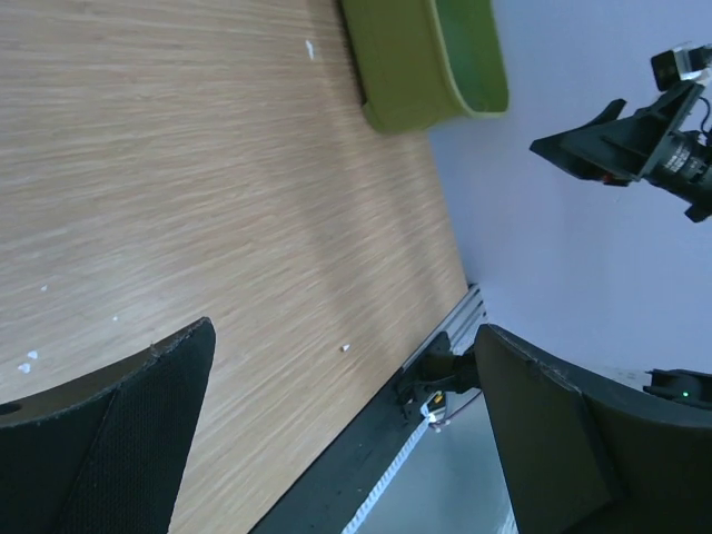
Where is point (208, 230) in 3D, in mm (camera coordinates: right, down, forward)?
(-159, -41, 467)

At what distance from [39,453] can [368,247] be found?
2.090ft

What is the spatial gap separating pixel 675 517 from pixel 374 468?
0.625m

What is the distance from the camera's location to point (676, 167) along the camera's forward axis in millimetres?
449

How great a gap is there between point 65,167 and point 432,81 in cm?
47.3

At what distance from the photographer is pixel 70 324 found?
13.93 inches

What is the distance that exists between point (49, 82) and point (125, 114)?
0.062 meters

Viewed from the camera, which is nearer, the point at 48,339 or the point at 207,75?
the point at 48,339

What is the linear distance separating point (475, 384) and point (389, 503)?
0.222m

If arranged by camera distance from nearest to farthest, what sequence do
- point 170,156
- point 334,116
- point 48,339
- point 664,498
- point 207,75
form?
point 664,498 → point 48,339 → point 170,156 → point 207,75 → point 334,116

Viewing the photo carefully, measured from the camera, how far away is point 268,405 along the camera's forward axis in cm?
50.3

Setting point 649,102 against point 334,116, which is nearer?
point 334,116

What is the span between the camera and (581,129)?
442mm

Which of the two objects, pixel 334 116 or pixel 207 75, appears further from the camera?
pixel 334 116

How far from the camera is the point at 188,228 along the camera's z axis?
0.448m

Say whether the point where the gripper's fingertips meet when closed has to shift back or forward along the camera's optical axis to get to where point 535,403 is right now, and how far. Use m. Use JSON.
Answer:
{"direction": "back", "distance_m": 0.049}

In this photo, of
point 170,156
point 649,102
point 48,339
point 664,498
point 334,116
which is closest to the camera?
point 664,498

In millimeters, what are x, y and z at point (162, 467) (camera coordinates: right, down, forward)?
(-47, 48, 105)

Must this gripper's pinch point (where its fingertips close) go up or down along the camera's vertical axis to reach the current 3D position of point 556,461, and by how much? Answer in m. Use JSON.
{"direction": "down", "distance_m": 0.022}

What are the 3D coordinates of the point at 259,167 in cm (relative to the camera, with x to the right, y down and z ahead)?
(-11.9, -12.5, 53.4)

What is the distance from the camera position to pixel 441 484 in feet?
2.539

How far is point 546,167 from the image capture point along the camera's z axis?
0.846 m

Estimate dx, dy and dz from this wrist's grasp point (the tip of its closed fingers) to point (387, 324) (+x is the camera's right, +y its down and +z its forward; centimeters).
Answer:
(5.3, 7.1, 56.0)

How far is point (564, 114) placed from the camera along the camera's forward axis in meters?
0.797

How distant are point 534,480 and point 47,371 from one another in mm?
370

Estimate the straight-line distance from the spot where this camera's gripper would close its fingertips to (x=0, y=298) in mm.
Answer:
312

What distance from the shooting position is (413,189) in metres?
0.827
